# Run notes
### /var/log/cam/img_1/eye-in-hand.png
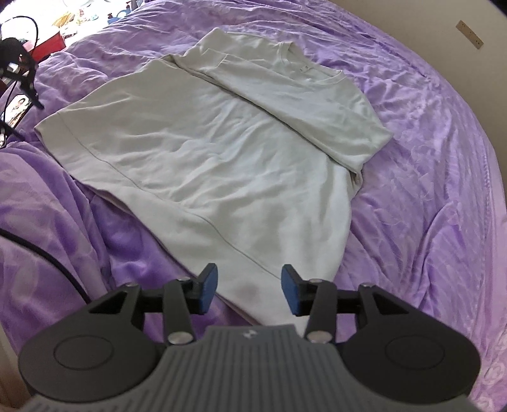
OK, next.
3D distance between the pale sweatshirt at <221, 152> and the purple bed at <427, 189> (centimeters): 47.0
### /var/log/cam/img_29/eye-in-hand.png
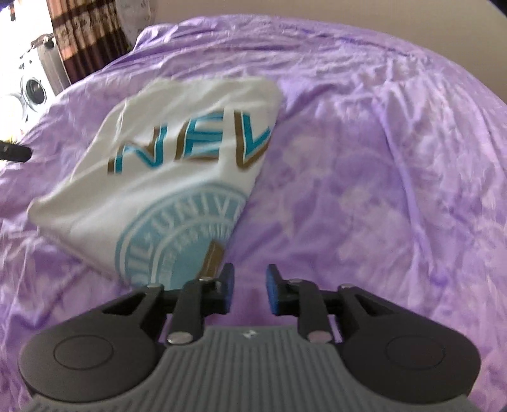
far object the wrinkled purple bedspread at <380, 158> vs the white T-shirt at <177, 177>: wrinkled purple bedspread
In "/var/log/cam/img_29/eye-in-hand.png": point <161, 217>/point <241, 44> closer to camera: point <161, 217>
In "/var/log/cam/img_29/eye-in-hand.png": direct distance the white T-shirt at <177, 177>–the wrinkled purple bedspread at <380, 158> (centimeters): 25.4
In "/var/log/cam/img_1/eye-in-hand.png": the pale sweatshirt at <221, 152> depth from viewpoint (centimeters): 35.3
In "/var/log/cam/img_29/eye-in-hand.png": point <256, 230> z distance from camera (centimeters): 23.1
